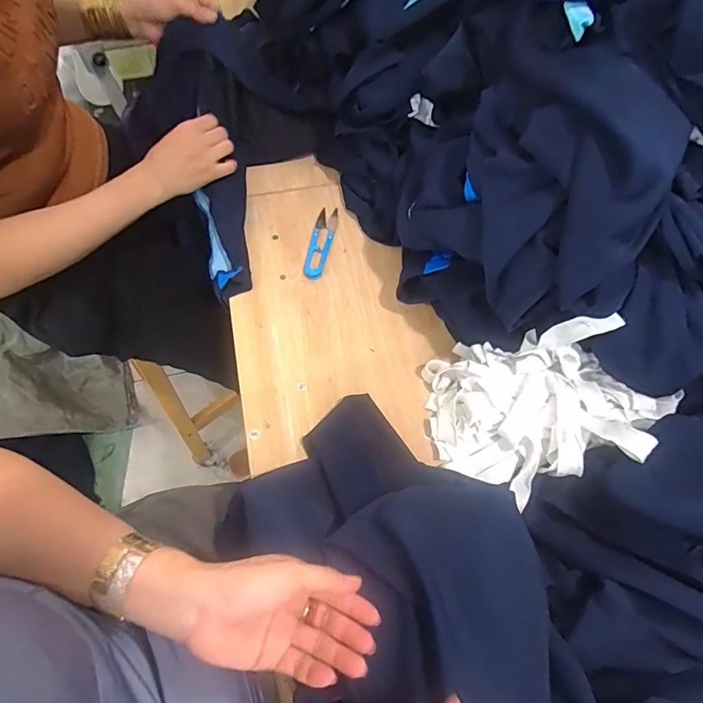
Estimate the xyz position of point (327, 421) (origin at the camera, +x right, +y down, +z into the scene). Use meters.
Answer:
(-0.027, 0.078, 0.488)

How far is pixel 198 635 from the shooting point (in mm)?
275

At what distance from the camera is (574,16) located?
355 mm

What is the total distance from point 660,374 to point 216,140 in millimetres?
582

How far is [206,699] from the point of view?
29.7cm

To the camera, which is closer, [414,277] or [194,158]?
[414,277]

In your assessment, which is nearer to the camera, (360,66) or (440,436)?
(440,436)

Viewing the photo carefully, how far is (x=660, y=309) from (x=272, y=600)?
40.4 centimetres

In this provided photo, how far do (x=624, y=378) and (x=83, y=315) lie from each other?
26.30 inches

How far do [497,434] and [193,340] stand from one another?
0.460 meters

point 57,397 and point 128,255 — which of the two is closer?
point 128,255

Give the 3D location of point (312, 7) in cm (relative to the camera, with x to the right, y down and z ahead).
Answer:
(-4.8, -41.3, 54.8)

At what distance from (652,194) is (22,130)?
58.5cm

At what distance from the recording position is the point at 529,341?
0.484 meters

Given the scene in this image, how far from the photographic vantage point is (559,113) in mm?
363

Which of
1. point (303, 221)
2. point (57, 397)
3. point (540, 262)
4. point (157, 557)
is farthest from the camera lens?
point (57, 397)

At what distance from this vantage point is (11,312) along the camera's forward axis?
626 millimetres

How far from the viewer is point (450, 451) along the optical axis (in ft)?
1.556

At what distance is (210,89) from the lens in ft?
2.116

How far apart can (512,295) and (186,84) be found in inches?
22.53

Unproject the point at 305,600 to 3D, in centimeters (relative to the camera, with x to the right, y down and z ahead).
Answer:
(-3.6, 19.4, 33.9)

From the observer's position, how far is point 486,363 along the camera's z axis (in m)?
0.478

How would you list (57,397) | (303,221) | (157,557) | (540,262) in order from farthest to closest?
(57,397) > (303,221) > (540,262) > (157,557)
